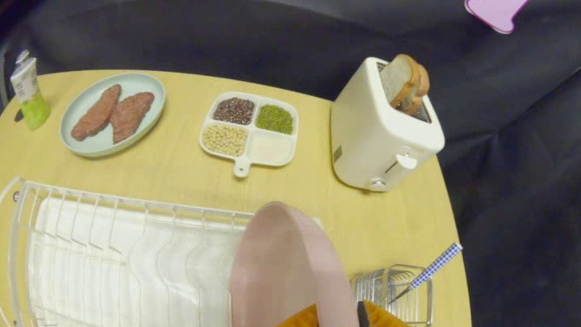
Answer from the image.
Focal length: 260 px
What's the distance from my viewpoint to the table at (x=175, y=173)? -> 376mm
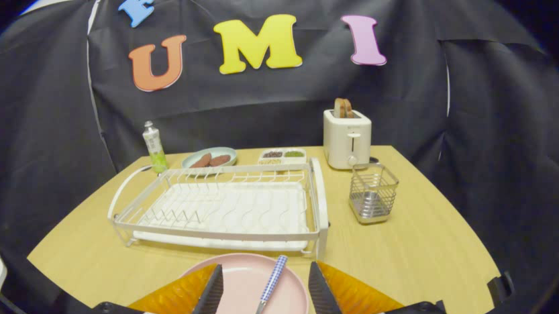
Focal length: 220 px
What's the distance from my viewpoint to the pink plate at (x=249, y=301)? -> 230mm
